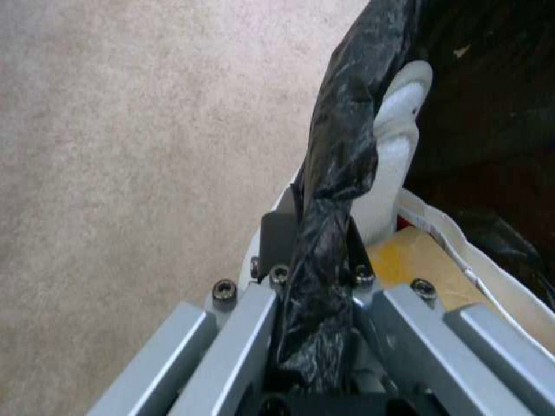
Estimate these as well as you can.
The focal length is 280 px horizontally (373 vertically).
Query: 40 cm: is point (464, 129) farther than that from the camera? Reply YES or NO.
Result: NO.
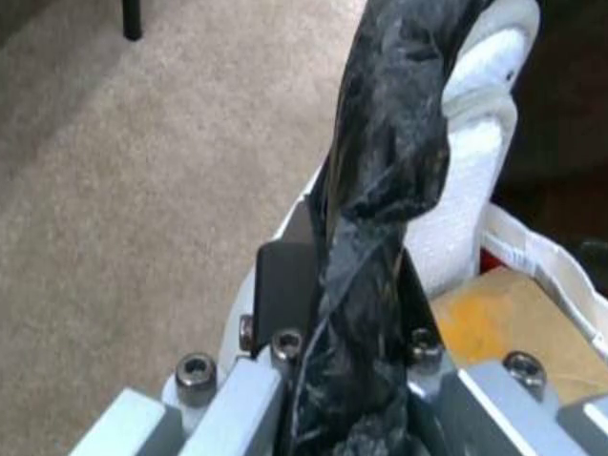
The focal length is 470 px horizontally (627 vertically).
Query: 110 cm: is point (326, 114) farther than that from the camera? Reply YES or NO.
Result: NO.
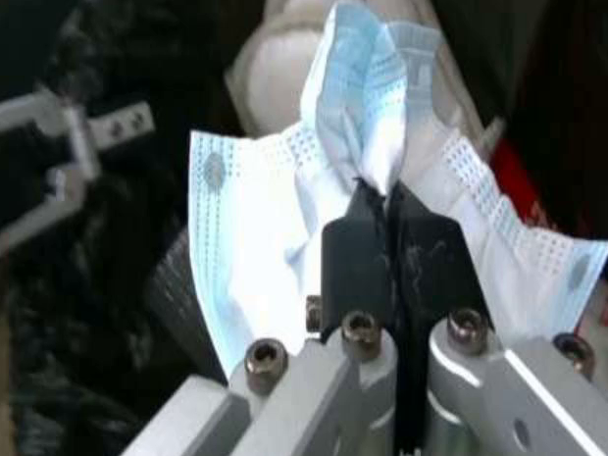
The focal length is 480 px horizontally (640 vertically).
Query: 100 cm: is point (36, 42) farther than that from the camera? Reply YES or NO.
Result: NO.
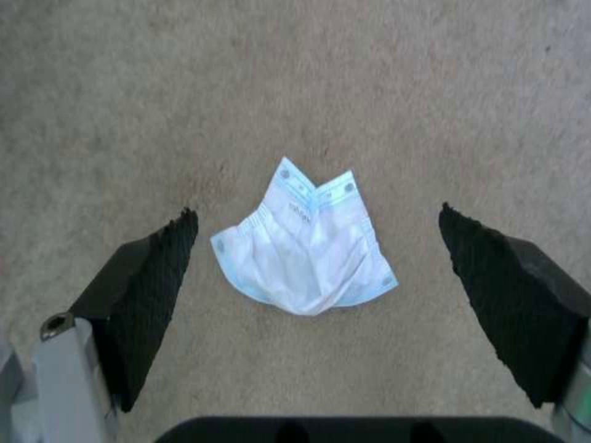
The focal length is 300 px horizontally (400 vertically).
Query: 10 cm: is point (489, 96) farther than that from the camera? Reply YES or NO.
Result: YES.
